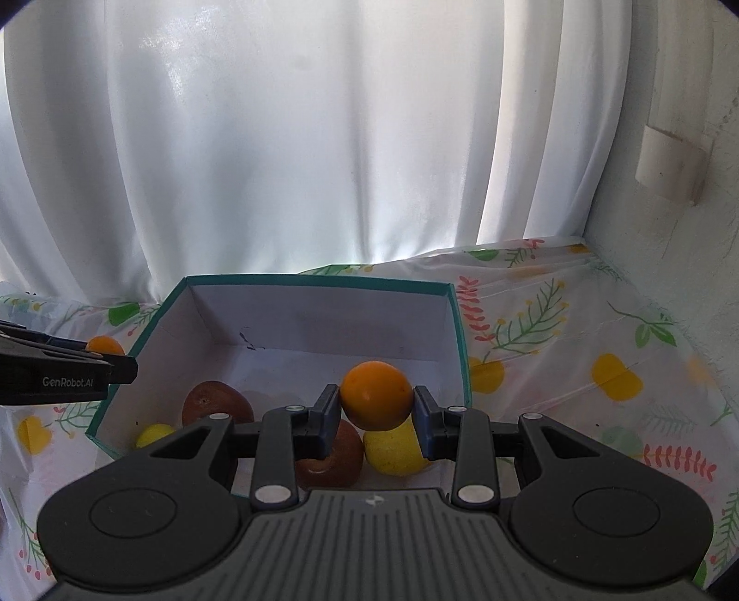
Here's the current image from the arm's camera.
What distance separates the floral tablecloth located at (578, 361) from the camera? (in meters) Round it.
0.36 meters
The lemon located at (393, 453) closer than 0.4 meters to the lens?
Yes
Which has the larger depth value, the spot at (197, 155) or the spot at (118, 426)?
The spot at (197, 155)
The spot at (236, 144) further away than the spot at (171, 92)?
Yes
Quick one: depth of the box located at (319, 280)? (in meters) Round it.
0.33 meters
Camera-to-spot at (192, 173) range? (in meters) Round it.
0.36 meters
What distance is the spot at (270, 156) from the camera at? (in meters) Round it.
0.37 meters
